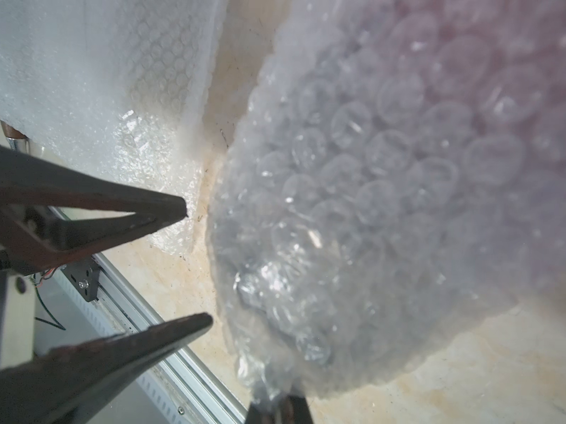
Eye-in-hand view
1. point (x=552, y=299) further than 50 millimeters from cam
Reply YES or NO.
YES
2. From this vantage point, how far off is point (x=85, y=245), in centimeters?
approximately 11.3 centimeters
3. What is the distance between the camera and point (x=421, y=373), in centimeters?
approximately 15.5 centimeters
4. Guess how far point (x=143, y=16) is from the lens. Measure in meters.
approximately 0.206 meters
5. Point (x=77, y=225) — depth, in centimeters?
approximately 11.6 centimeters
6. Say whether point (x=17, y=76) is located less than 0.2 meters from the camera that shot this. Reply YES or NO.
NO
